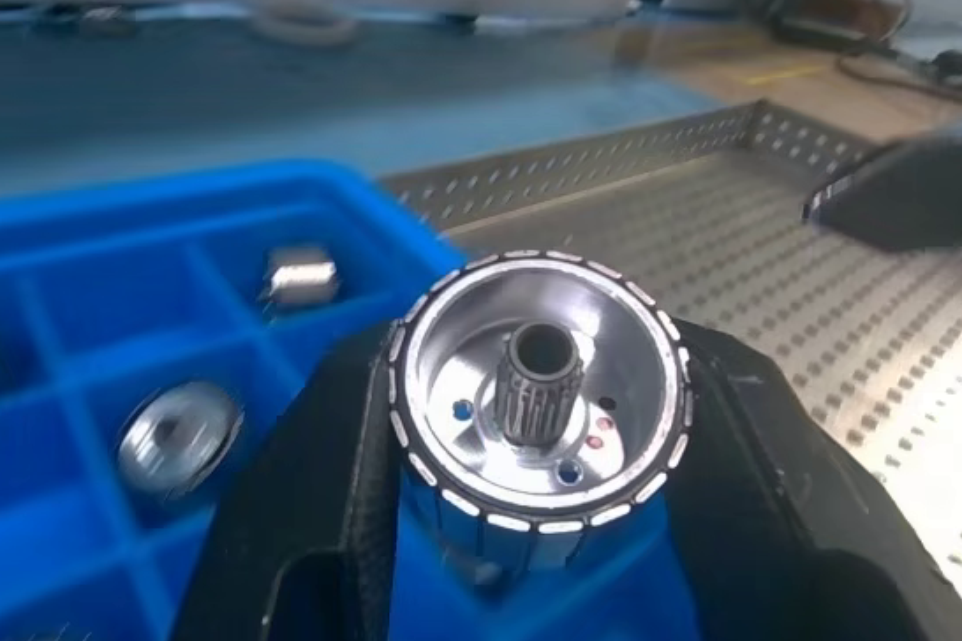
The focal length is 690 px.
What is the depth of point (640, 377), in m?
0.084
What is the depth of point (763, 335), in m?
0.325
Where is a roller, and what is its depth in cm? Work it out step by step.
Position in the image: (538, 412)
Opposite edges: (522, 250), (560, 563)
Apparent size = sqrt((560 - 522)**2 + (563 - 250)**2) = 315 px
Physical size ~ 4.0 cm
Distance from the camera = focal length * physical size / apparent size = 690 * 4.0 / 315 = 8.8 cm
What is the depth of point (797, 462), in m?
0.067
